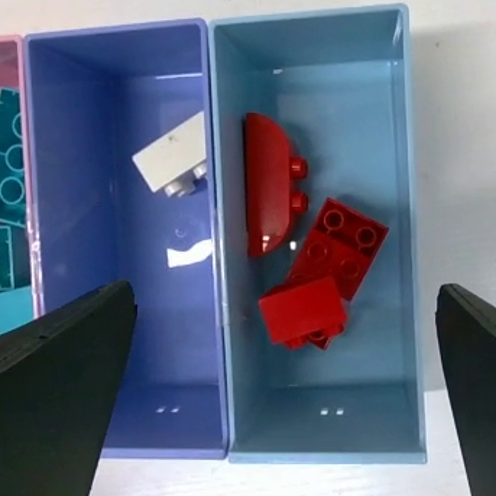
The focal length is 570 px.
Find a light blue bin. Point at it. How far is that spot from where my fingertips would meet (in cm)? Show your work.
Where the fingertips would meet: at (282, 296), depth: about 14.9 cm
Light blue bin: at (328, 71), depth: about 27.4 cm
Ahead = object depth - fingertip depth = 27.4 - 14.9 = 12.5 cm
Right of the fingertips: about 1.7 cm
Down from the fingertips: about -9.2 cm
Straight-line distance = sqrt(ahead^2 + right^2 + down^2) = sqrt(12.5^2 + 1.7^2 + (-9.2)^2) = 15.6 cm
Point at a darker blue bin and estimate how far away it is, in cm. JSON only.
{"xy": [107, 88], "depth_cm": 27.8}
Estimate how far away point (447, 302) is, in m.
0.14
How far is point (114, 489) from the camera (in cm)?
29.6
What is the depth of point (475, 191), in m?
0.27
